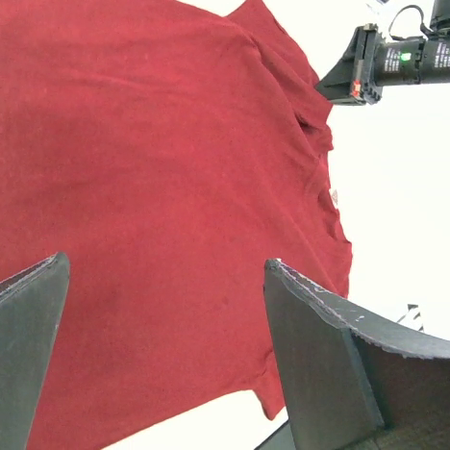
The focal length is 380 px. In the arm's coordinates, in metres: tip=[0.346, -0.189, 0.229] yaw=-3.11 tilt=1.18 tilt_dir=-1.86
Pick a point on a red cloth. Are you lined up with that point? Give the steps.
Red cloth: at (135, 132)
Spot straight below the gripper: (22, 278)
Offset right in the image: about 0.100 m
Offset up in the image: about 0.157 m
Image right, in the arm's axes = (cos(yaw), sin(yaw)) = (cos(-3.11), sin(-3.11)) = (-1.000, -0.032)
Image up, in the arm's axes = (-sin(yaw), cos(yaw)) = (0.032, -1.000)
Move = offset right * image right + offset up * image up = 0.100 * (-1.000, -0.032) + 0.157 * (0.032, -1.000) = (-0.095, -0.160) m
Goal = tip + move = (0.346, -0.189) + (-0.095, -0.160) = (0.251, -0.349) m
Length of the move = sqrt((-0.095)^2 + (-0.160)^2) = 0.186 m
Lined up (within 0.02 m)? 0.186 >= 0.02, so no
